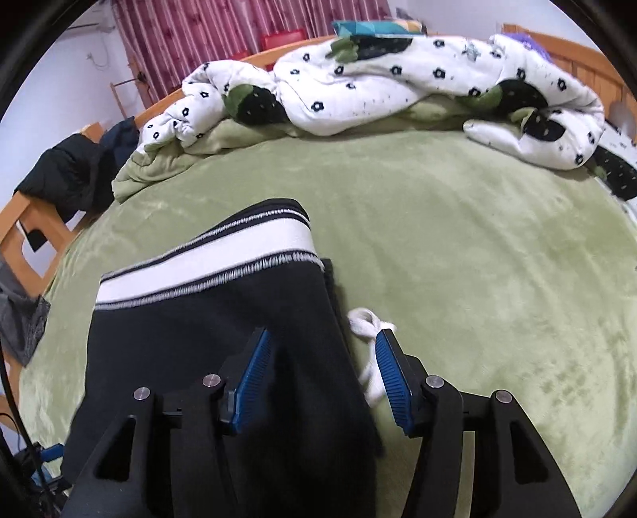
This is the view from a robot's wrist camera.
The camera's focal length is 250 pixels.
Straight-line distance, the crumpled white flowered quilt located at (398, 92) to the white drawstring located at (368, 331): 46.7 cm.
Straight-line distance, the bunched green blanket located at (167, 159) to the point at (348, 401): 76.1 cm.
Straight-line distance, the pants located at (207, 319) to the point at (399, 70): 52.5 cm.
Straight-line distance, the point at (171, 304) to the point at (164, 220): 33.1 cm.
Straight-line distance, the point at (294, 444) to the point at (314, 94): 55.9 cm.
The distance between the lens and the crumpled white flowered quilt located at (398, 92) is 37.9 cm.
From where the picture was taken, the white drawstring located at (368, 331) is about 17.8 cm away.
